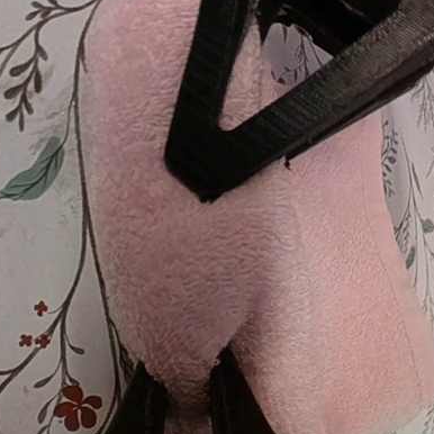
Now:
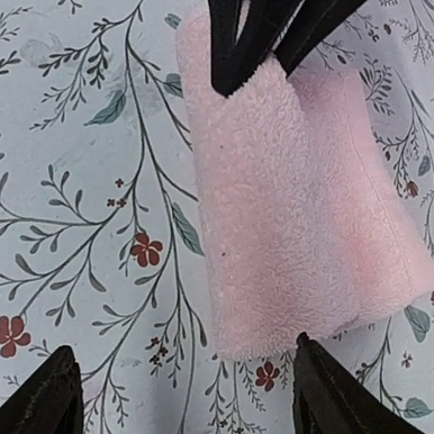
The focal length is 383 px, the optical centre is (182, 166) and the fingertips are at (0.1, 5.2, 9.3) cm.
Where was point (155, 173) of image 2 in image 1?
[99, 294]
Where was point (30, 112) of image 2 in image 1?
out of view
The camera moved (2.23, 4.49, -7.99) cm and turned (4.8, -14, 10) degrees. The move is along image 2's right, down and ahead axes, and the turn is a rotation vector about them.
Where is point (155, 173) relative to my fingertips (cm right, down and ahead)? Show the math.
In image 1: (99, 294)
Lens distortion: small
With the camera's turn undone = (99, 294) rotated by (-4.8, 14, -10) degrees = (219, 333)
Shift in y = 333 − 173 = 160 px
Pixels from centre = 333 − 166 = 167 px
Depth = (focal length × move down − pixels from centre × move ahead) / shift = (383 × 4.49 − 167 × (-7.99)) / 160 = (1719.67 − (-1334.33)) / 160 = 3054 / 160 = 19.1 cm
Right of the camera = (x − centre x) × depth / focal length = (155 − 182) × 19.1 / 383 = -1.3 cm
Down from the camera = (y − centre y) × depth / focal length = (173 − 166) × 19.1 / 383 = 0.3 cm
From the fingertips = (right, down, depth) − fingertips = (-1.3, 0.3, 19.1) − (0.1, 5.2, 9.3) = (-1.4, -4.9, 9.8) cm
Between the fingers? no
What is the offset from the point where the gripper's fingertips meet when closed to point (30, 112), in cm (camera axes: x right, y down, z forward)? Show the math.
In image 1: out of view, so can't triangulate
Estimated depth ≈ 17.8 cm
Right of the camera ≈ -7.5 cm
Down from the camera ≈ -2.7 cm
From the fingertips = (right, down, depth) − fingertips = (-7.5, -2.7, 17.8) − (0.1, 5.2, 9.3) = (-7.6, -7.9, 8.5) cm
Between the fingers? no
